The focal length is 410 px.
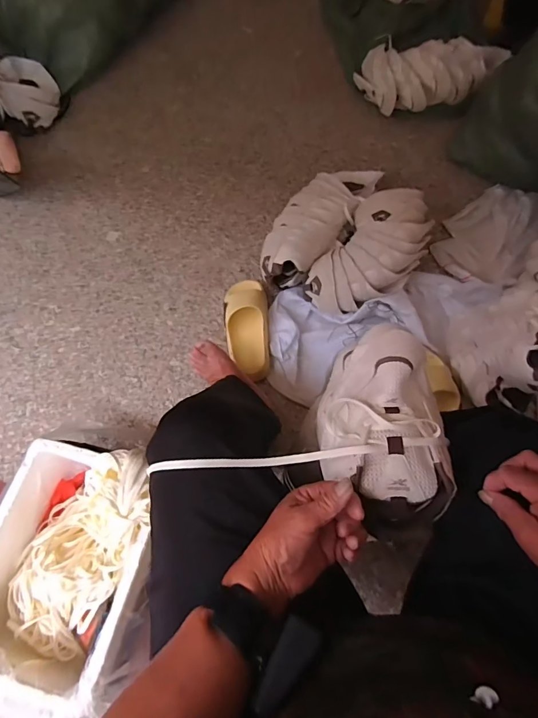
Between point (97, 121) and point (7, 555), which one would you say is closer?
point (7, 555)

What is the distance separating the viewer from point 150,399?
0.91 m

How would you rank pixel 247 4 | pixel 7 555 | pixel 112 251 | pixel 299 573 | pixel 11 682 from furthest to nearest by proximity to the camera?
pixel 247 4, pixel 112 251, pixel 7 555, pixel 11 682, pixel 299 573

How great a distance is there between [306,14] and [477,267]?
4.120 ft

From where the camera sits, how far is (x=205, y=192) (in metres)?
1.15

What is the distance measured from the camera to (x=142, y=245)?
108.8cm

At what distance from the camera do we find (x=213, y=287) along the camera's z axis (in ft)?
3.37

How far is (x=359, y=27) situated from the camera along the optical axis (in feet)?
4.92

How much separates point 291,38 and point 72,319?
4.356 ft

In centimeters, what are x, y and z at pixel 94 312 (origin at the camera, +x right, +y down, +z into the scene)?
(-42.6, -11.2, 100.6)

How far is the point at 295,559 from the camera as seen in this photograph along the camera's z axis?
36.3 cm

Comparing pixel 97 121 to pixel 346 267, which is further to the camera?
pixel 97 121

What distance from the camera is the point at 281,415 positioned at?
34.97 inches

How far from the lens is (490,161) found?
111.6cm

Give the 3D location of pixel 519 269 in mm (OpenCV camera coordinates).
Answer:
(598, -214, 986)

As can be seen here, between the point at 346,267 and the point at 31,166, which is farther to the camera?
the point at 31,166

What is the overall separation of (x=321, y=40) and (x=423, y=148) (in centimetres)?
66.9

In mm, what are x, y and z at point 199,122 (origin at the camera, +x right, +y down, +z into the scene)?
(-215, -733, 1278)

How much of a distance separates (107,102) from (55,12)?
273 millimetres

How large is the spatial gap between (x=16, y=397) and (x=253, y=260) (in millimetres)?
640

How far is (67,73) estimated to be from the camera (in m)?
1.29

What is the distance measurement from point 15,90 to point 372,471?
1.42 meters

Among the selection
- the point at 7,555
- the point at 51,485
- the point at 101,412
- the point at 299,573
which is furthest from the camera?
the point at 101,412
